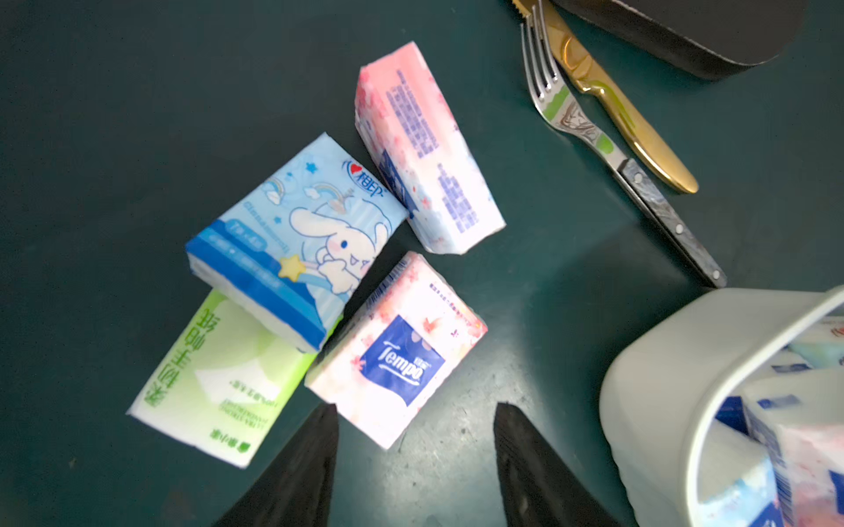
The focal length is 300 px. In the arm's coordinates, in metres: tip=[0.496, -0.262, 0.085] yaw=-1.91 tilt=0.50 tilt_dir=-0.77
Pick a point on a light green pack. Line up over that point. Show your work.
Light green pack: pixel (215, 394)
Spot straight below the gripper: (405, 387)
Error right in the image ≈ -0.076 m
Error up in the image ≈ -0.001 m
Image right, in the arm's axes = (cos(yaw), sin(yaw)) = (cos(-1.91), sin(-1.91)) = (-0.333, -0.943)
Image up, in the arm's axes = (-sin(yaw), cos(yaw)) = (0.943, -0.333)
Move = error right * image right + error up * image up = -0.076 * (-0.333, -0.943) + (-0.001) * (0.943, -0.333) = (0.024, 0.072) m
Goal = tip + move = (0.496, -0.262) + (0.024, 0.072) = (0.520, -0.190) m
Length of the move = sqrt(0.024^2 + 0.072^2) = 0.076 m
Lined up before moving (within 0.02 m)? 0.076 >= 0.02, so no
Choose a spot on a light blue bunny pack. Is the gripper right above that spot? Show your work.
Light blue bunny pack: pixel (288, 251)
Spot straight below the gripper: (405, 387)
Error right in the image ≈ -0.043 m
Error up in the image ≈ 0.053 m
Image right, in the arm's axes = (cos(yaw), sin(yaw)) = (cos(-1.91), sin(-1.91)) = (-0.333, -0.943)
Image up, in the arm's axes = (-sin(yaw), cos(yaw)) = (0.943, -0.333)
Move = error right * image right + error up * image up = -0.043 * (-0.333, -0.943) + 0.053 * (0.943, -0.333) = (0.064, 0.023) m
Goal = tip + move = (0.496, -0.262) + (0.064, 0.023) = (0.560, -0.239) m
Length of the move = sqrt(0.064^2 + 0.023^2) = 0.068 m
Lined up (within 0.02 m)? 0.068 >= 0.02, so no
